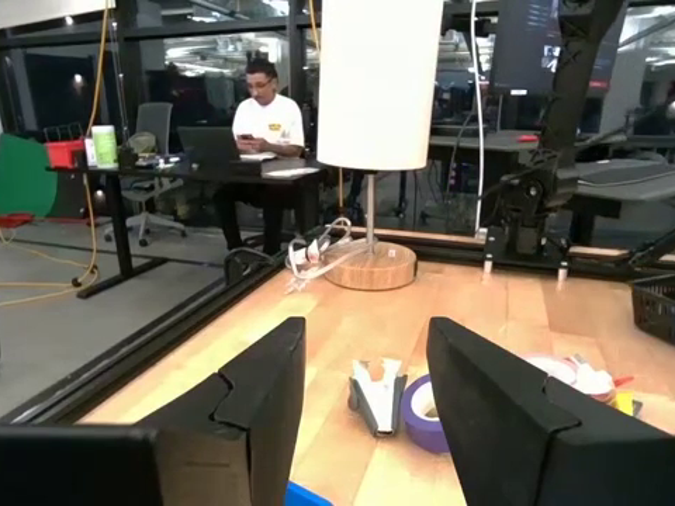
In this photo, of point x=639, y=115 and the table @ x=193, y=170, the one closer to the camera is the table @ x=193, y=170.
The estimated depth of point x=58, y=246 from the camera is 351cm.
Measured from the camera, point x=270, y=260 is 72cm away.
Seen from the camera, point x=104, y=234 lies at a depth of 372cm.
